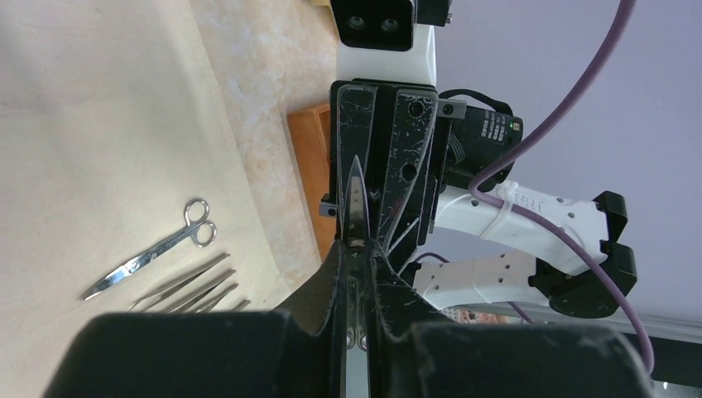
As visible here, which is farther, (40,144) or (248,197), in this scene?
(248,197)

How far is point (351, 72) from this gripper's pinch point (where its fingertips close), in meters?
0.109

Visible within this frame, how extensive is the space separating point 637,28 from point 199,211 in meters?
0.737

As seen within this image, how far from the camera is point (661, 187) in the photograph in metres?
0.667

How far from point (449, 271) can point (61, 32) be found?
0.504 m

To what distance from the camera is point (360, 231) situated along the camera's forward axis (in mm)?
142

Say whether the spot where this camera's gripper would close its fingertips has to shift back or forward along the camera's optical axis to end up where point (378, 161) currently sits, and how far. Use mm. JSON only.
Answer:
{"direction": "forward", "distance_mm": 48}

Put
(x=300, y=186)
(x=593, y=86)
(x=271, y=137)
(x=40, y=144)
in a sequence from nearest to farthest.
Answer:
(x=40, y=144)
(x=271, y=137)
(x=300, y=186)
(x=593, y=86)

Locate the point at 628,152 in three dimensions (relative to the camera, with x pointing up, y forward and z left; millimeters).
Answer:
(88, 665, -512)

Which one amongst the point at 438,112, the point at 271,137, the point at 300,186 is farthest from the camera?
the point at 300,186

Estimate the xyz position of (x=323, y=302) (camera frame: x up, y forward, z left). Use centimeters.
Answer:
(-2.3, 8.1, 0.8)

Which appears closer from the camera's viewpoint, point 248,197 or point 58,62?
point 58,62

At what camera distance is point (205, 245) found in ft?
1.247

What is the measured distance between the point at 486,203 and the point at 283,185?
27.6cm

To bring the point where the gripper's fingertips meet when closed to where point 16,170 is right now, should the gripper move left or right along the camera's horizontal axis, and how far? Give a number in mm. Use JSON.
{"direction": "left", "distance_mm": 234}

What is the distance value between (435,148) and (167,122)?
0.262m

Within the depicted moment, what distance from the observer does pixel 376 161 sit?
0.197 m

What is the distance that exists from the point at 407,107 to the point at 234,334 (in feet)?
0.566

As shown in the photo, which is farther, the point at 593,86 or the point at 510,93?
the point at 510,93

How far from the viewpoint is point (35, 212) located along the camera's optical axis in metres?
0.251

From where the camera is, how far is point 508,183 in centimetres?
34.7

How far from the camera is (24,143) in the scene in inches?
9.70

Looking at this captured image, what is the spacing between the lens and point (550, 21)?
25.29 inches

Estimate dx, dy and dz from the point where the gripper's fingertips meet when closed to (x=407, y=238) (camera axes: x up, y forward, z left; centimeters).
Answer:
(-0.5, 7.4, -3.2)

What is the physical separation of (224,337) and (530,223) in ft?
1.169

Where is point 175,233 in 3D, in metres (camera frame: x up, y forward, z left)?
(-0.034, 0.348, 0.178)

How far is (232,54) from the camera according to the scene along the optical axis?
1.360ft
